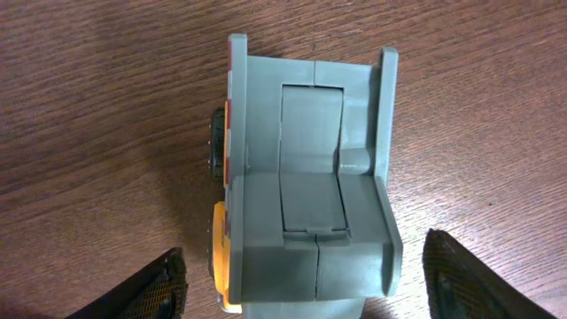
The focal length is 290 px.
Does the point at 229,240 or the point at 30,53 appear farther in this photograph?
the point at 30,53

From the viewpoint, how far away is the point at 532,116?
16.6 cm

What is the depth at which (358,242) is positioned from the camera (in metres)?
0.073

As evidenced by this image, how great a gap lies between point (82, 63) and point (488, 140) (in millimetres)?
213

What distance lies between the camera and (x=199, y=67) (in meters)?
0.134

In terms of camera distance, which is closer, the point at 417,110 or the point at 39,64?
the point at 39,64

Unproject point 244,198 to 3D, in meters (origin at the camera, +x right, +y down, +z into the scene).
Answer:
(-0.010, 0.011, 0.077)

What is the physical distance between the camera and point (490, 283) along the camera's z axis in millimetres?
65

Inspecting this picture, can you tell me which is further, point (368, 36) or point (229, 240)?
point (368, 36)

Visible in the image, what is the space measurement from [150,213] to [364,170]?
10.6 centimetres

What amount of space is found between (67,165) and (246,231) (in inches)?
4.24

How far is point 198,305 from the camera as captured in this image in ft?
0.488

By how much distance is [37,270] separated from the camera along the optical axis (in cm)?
13.4

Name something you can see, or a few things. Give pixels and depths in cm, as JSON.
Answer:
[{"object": "small toy truck", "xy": [309, 177], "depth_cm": 8.3}]

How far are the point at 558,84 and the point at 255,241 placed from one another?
0.204 m

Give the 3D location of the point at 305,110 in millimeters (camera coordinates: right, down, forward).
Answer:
(7, -13, 80)

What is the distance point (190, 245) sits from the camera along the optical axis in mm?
144

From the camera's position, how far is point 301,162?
8.3 centimetres
